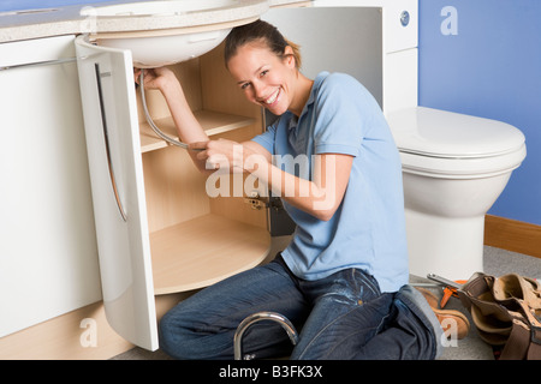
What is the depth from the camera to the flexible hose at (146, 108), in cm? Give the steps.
Opposite edges: (141, 72), (186, 149)
Real size parallel to the image plane ≈ 19.5 cm
Size in the image = √((186 - 141)² + (149 - 72)²) = 89 px
Focal length ≈ 710 px
Distance = focal length × real size / size in the image = 710 × 19.5 / 89 = 155.6 cm
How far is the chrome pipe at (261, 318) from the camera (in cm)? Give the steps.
Opposite edges: (233, 353), (297, 333)
Real size parallel to the image plane ≈ 12.4 cm
Size in the image = √((297 - 233)² + (353 - 333)²) = 67 px
Distance = focal length × real size / size in the image = 710 × 12.4 / 67 = 131.4 cm
